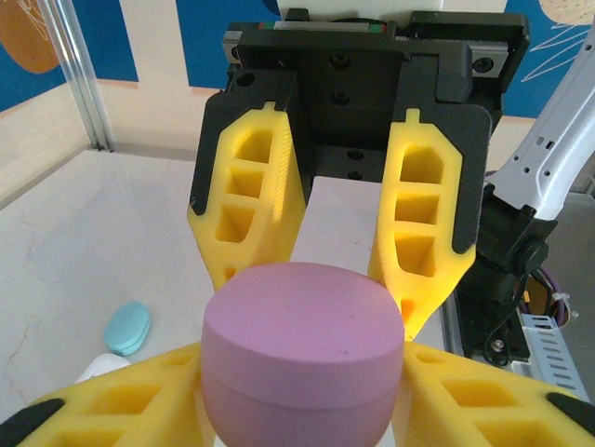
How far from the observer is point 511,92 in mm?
611

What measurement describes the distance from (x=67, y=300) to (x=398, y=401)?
496mm

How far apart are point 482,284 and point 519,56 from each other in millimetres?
381

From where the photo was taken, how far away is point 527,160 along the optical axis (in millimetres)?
354

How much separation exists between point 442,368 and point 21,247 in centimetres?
63.6

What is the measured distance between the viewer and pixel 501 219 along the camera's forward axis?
0.378 m

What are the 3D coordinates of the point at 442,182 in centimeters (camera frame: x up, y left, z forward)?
(1.0, -3.7, 9.4)

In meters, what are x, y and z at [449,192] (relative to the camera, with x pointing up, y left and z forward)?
(0.008, -0.039, 0.093)

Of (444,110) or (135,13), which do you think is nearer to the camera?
(444,110)

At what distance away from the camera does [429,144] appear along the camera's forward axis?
0.095 m

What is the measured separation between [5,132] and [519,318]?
0.835m

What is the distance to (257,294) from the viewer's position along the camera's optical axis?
0.254 feet

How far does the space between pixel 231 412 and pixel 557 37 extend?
712 mm

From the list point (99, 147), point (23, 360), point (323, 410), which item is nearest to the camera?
point (323, 410)

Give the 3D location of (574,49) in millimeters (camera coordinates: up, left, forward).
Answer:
(267, -426, 560)

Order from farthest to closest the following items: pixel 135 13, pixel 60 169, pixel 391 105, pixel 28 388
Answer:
pixel 60 169 → pixel 135 13 → pixel 28 388 → pixel 391 105

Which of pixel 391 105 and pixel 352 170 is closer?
pixel 391 105

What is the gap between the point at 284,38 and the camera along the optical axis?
0.110 metres

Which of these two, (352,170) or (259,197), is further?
(352,170)

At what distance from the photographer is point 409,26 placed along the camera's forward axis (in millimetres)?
110

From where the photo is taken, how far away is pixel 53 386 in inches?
14.66

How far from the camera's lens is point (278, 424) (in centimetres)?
6.2

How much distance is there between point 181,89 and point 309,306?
2.479 feet
